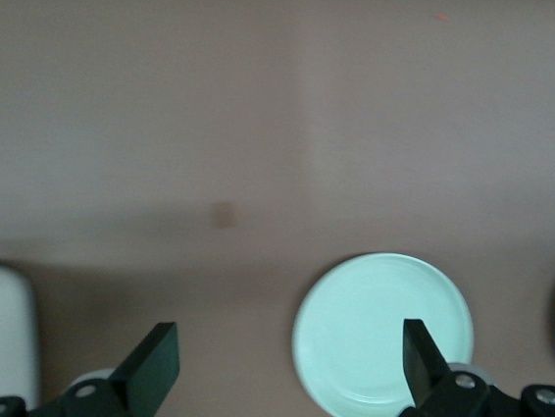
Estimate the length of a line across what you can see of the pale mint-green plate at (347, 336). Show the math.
True size ≈ 20.2 cm
Edge pixels: (304, 387), (449, 280)
Size in the image = √((449 - 304)² + (387 - 280)²) = 180 px
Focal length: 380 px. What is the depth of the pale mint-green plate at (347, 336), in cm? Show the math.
Depth = focal length × true size / size in the image = 380 × 20.2 / 180 = 42.6 cm
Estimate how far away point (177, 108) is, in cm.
42.9
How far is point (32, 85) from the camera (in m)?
0.418
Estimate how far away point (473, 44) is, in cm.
44.9
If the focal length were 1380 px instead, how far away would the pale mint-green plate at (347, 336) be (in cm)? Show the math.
Depth = focal length × true size / size in the image = 1380 × 20.2 / 180 = 154.9 cm
